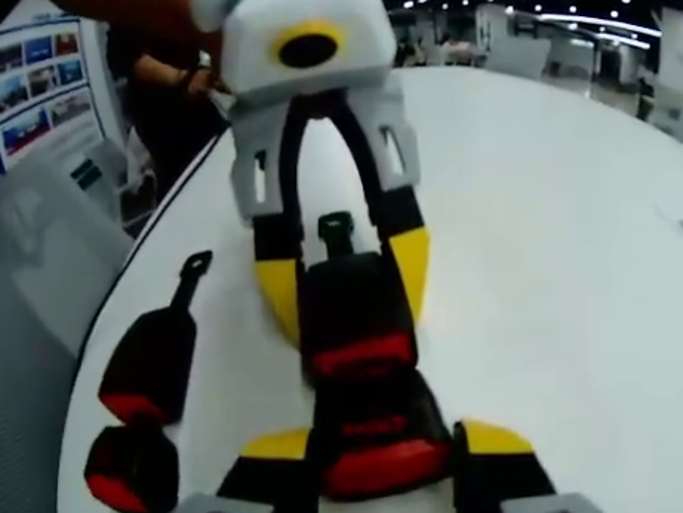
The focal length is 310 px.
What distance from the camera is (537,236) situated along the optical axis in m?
0.203

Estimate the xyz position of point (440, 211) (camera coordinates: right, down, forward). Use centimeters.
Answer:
(8.0, -3.8, 24.6)

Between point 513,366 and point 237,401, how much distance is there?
0.140 m

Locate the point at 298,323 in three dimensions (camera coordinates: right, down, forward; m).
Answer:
(-0.021, 0.032, 0.149)

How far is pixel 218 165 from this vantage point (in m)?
0.475

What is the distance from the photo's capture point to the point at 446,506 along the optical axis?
0.086 m

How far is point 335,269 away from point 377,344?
58mm

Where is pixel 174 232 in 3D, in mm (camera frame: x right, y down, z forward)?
(-186, -31, 313)

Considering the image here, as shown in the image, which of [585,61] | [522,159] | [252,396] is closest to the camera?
[252,396]

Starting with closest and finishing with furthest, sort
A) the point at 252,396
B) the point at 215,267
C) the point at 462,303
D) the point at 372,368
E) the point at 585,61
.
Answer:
the point at 372,368 < the point at 252,396 < the point at 462,303 < the point at 215,267 < the point at 585,61

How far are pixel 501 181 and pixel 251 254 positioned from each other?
242 mm

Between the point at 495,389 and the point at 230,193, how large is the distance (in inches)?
13.49

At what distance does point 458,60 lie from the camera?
389.2cm

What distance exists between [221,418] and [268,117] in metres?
0.150

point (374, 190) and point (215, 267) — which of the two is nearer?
point (374, 190)

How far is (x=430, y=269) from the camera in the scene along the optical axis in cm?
19.3

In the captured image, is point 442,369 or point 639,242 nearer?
point 442,369

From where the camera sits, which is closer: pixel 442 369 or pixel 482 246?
pixel 442 369

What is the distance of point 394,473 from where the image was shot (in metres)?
0.085

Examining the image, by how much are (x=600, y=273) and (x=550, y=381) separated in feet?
0.339

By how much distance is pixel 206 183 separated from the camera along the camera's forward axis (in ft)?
1.360

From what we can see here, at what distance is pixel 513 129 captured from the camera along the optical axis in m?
0.409

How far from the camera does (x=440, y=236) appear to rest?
0.219 meters
